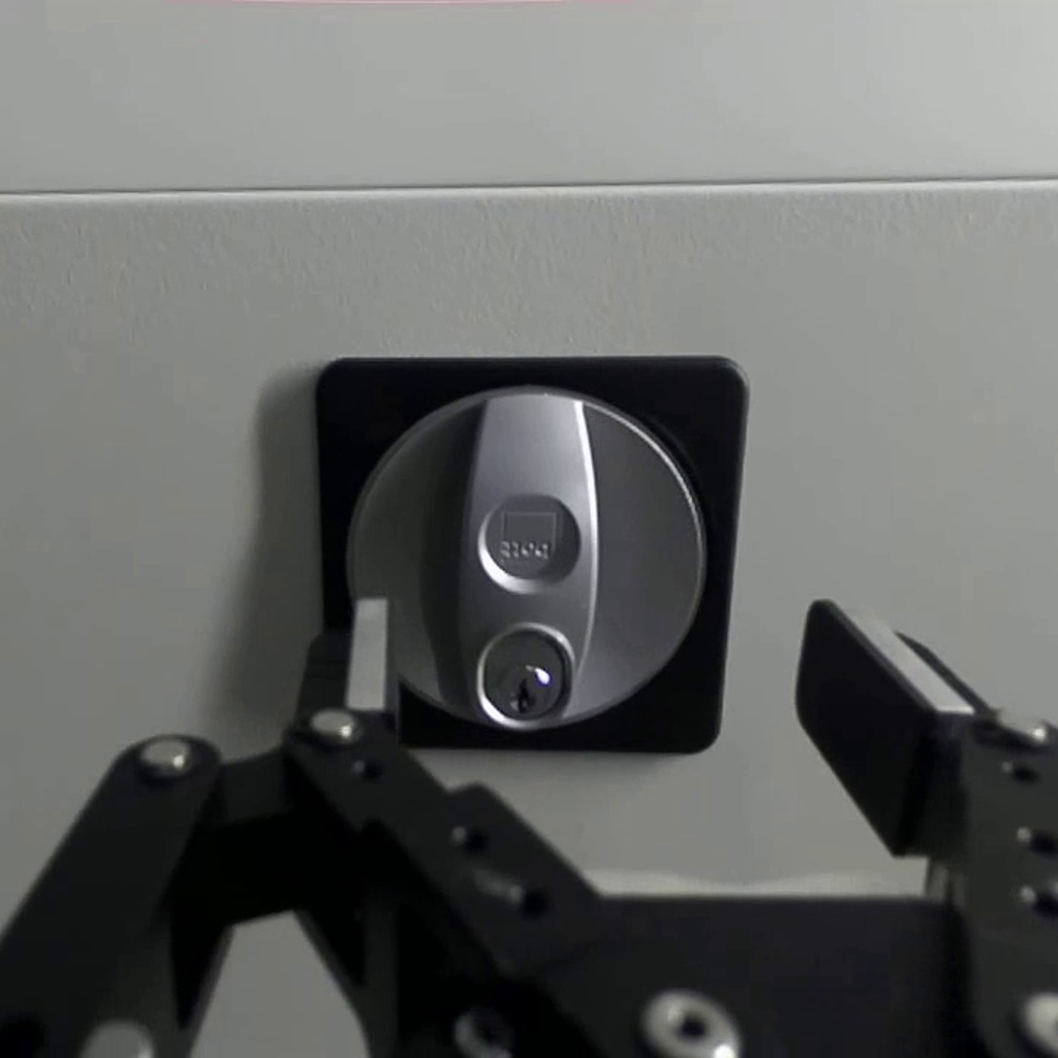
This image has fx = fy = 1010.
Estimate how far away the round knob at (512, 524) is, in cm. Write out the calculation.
Physical size ~ 7.8 cm
Edge pixels: (448, 404), (611, 707)
Size in pixels = sqrt((611 - 448)**2 + (707 - 404)**2) = 344 px
Distance from the camera = focal length * physical size / size in pixels = 1010 * 7.8 / 344 = 22.9 cm
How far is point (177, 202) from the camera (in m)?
0.227
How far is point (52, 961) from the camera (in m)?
0.084
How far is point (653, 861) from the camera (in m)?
0.245
